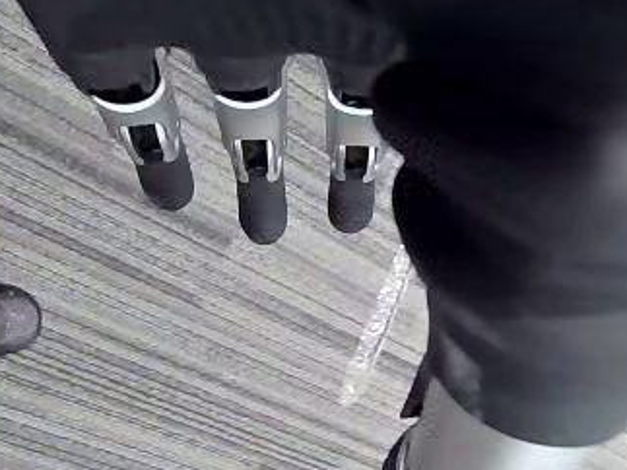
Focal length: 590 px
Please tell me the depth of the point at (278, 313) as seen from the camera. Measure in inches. 23.5
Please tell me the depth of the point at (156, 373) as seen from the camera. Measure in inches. 21.8
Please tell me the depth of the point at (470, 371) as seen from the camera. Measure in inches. 3.1
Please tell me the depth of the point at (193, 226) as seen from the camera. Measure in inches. 22.6
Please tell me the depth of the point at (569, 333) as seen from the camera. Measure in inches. 2.7
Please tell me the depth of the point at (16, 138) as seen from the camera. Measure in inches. 20.5
